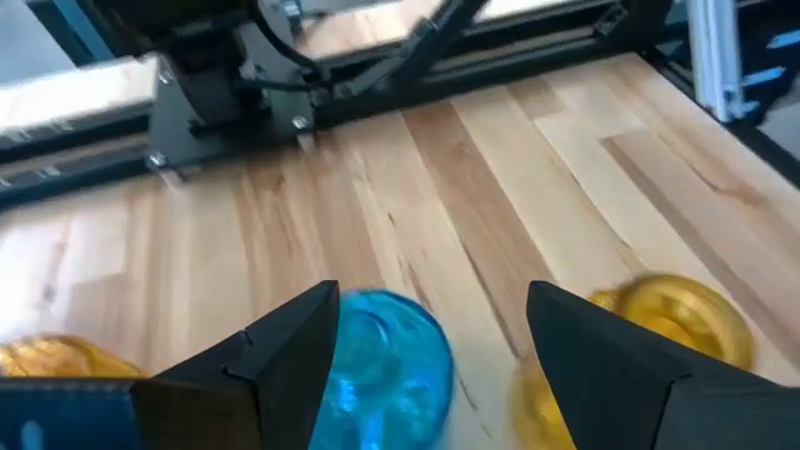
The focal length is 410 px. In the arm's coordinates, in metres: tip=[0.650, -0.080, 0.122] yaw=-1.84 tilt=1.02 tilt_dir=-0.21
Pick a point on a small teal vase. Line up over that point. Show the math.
Small teal vase: at (389, 368)
Going straight down, the gripper lands at: (443, 347)
Offset right in the image ≈ -0.017 m
Offset up in the image ≈ -0.009 m
Image right, in the arm's axes = (cos(yaw), sin(yaw)) = (cos(-1.84), sin(-1.84)) = (-0.266, -0.964)
Image up, in the arm's axes = (-sin(yaw), cos(yaw)) = (0.964, -0.266)
Move = offset right · image right + offset up · image up = -0.017 · (-0.266, -0.964) + (-0.009) · (0.964, -0.266) = (-0.004, 0.019) m
New position = tip + move = (0.650, -0.080) + (-0.004, 0.019) = (0.646, -0.061) m
Length of the move = √((-0.004)² + 0.019²) = 0.019 m
Lined up to begin with (within 0.02 m)? 0.019 < 0.02, so yes
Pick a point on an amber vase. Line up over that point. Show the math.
Amber vase: at (669, 318)
Going straight down, the gripper lands at: (443, 347)
Offset right in the image ≈ 0.067 m
Offset up in the image ≈ -0.001 m
Image right, in the arm's axes = (cos(yaw), sin(yaw)) = (cos(-1.84), sin(-1.84)) = (-0.266, -0.964)
Image up, in the arm's axes = (-sin(yaw), cos(yaw)) = (0.964, -0.266)
Move = offset right · image right + offset up · image up = 0.067 · (-0.266, -0.964) + (-0.001) · (0.964, -0.266) = (-0.019, -0.064) m
New position = tip + move = (0.650, -0.080) + (-0.019, -0.064) = (0.631, -0.144) m
Length of the move = √((-0.019)² + (-0.064)²) = 0.067 m
Lined up to begin with (within 0.02 m)? 0.067 ≥ 0.02, so no
